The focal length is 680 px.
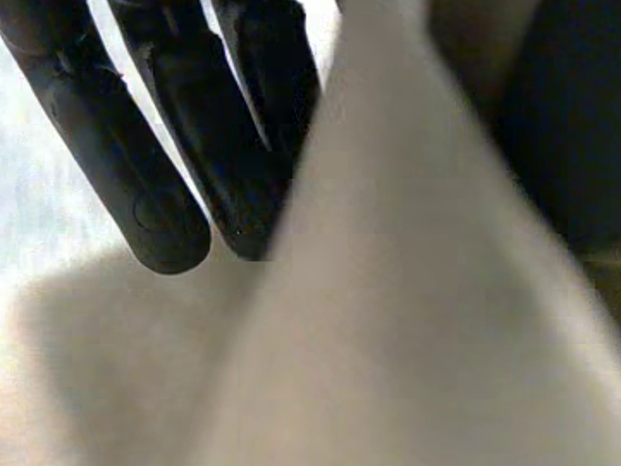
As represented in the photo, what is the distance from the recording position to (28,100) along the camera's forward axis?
0.536 m

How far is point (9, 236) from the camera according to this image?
548 millimetres

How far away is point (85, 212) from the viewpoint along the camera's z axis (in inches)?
22.57

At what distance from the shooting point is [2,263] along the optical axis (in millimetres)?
549
